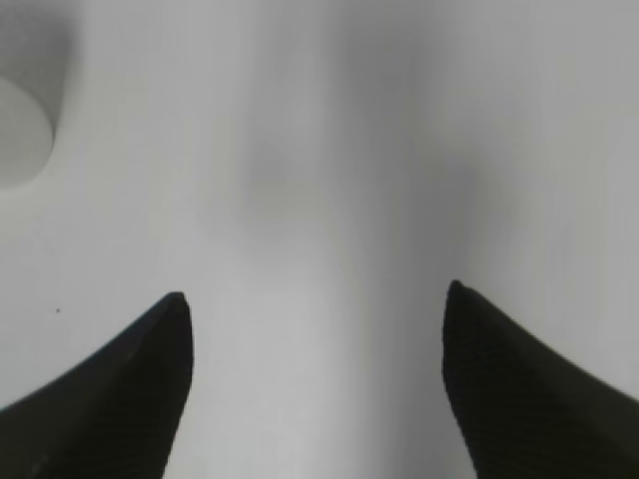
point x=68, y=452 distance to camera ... 6.2 cm
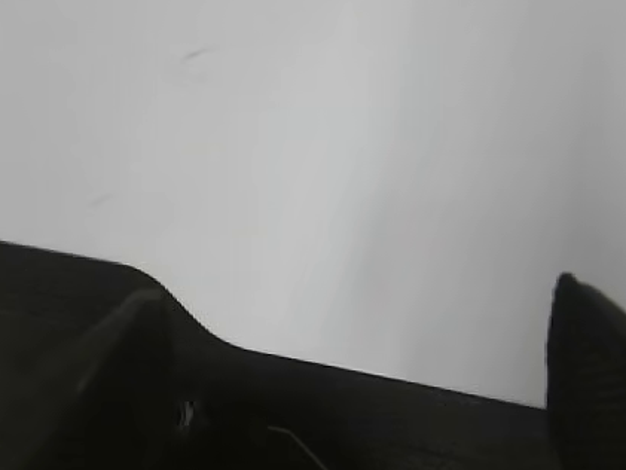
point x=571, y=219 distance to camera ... 29.7 cm
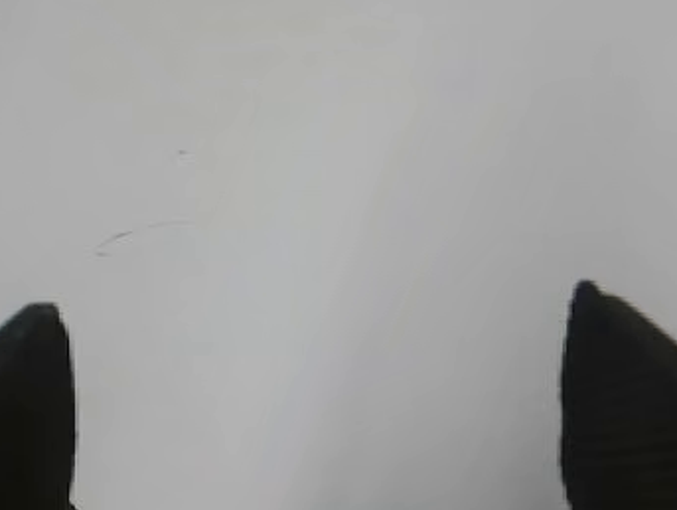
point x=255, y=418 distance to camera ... 35.0 cm
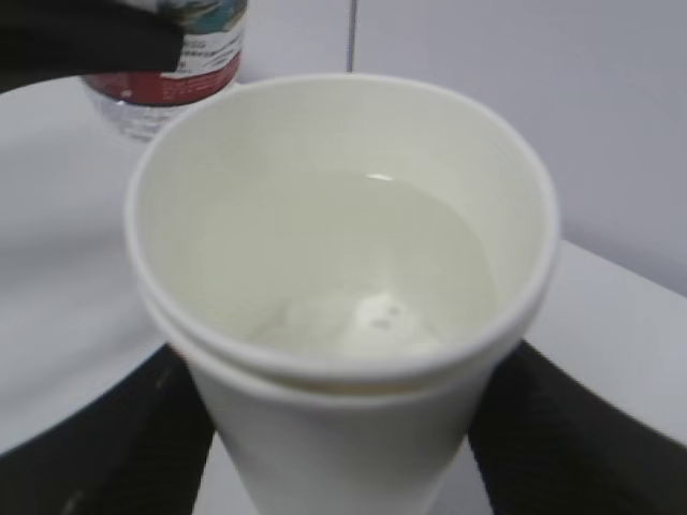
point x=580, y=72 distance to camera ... 30.9 cm
